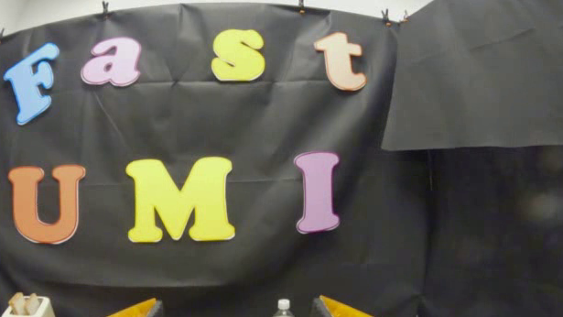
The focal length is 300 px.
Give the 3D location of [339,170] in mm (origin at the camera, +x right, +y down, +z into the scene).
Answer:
(211, 48, 1053)

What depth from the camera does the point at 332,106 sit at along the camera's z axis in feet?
3.67

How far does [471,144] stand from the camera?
28.03 inches

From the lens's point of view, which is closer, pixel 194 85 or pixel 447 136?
pixel 447 136

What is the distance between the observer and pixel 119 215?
0.83m

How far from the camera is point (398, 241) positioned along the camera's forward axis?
1.02m

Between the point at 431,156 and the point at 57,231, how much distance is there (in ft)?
4.62

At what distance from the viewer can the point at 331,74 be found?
114.8 centimetres

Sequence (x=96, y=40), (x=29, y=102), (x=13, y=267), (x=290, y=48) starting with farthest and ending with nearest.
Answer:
(x=290, y=48), (x=96, y=40), (x=29, y=102), (x=13, y=267)

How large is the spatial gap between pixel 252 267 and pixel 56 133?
0.85m

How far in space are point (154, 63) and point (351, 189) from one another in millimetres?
896

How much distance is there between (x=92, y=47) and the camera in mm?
876

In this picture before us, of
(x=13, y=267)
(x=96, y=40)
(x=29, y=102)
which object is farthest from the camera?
(x=96, y=40)

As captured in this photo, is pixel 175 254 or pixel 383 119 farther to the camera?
pixel 383 119

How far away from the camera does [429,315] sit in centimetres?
89.2

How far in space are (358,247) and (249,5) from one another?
121.0 centimetres

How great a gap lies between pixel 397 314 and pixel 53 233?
132.7 centimetres

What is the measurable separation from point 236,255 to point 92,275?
0.50 m

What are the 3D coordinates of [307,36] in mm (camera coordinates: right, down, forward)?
(127, -601, 1173)

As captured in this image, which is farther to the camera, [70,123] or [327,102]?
[327,102]

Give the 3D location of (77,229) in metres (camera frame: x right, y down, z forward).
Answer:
(-0.656, 0.249, 0.756)

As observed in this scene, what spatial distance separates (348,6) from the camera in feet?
4.27

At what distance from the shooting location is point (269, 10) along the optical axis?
3.781 feet
